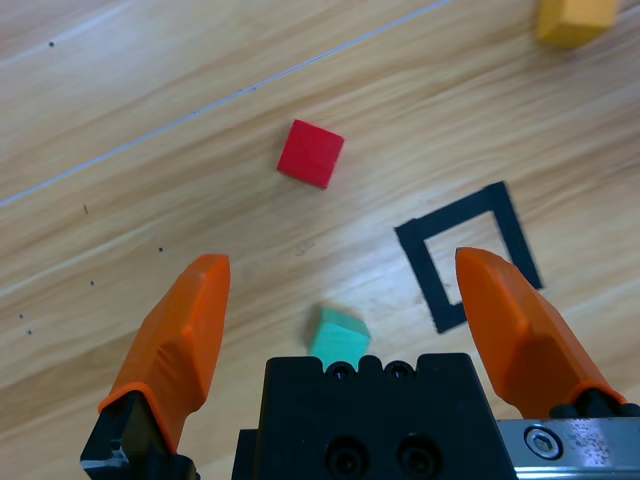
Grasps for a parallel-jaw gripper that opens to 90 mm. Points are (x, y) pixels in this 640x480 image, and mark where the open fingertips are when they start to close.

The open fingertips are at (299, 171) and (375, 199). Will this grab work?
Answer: No

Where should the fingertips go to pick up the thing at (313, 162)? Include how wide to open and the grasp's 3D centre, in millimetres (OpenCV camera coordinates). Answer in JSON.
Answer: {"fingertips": [[275, 144], [346, 172]], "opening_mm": 62, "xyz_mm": [-7, -68, 318]}

